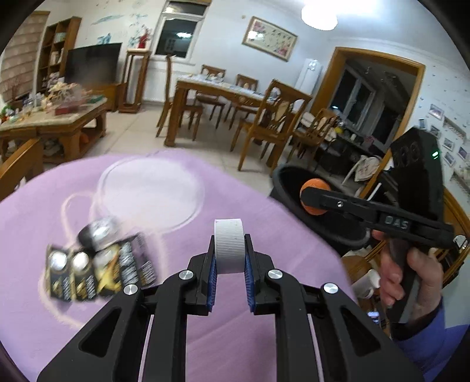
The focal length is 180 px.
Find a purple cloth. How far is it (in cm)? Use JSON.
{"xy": [241, 347], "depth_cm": 11.9}
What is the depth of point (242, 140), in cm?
265.7
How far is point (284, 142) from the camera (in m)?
1.834
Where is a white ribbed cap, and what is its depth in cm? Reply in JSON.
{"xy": [230, 246], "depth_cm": 9.4}
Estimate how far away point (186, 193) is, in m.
0.255
